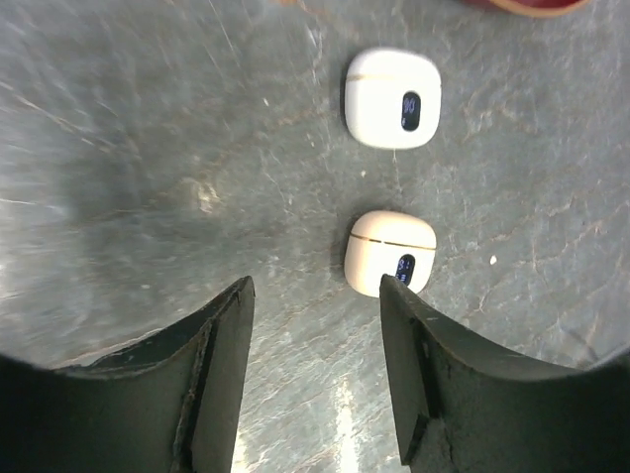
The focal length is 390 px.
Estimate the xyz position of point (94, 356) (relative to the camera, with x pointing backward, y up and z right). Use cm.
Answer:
(-15.0, -4.7, -8.5)

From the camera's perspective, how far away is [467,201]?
251 millimetres

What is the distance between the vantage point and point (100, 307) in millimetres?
149

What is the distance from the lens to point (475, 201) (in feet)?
0.838

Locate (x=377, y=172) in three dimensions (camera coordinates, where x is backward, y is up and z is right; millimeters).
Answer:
(-208, 34, 34)

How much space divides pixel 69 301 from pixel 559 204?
1.115 feet

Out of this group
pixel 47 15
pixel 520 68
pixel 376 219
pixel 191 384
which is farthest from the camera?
pixel 520 68

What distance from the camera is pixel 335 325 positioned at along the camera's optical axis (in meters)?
0.210

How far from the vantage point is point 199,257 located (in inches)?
6.51

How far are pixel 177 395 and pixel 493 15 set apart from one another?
269mm

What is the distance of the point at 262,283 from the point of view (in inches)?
7.20

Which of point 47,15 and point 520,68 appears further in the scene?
point 520,68

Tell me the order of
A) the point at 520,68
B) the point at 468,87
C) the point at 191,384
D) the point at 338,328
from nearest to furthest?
the point at 191,384, the point at 338,328, the point at 468,87, the point at 520,68

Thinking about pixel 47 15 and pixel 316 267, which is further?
pixel 316 267

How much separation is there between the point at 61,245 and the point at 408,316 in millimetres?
122

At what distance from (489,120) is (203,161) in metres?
0.188

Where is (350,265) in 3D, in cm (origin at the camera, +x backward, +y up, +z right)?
(-19.5, -1.4, 1.8)

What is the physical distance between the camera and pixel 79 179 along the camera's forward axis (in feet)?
0.454

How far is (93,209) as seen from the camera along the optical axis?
14.2 centimetres

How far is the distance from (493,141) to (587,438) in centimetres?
24.7

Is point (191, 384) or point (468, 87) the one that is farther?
point (468, 87)

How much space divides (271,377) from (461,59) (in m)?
0.208

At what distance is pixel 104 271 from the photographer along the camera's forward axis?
0.147 meters
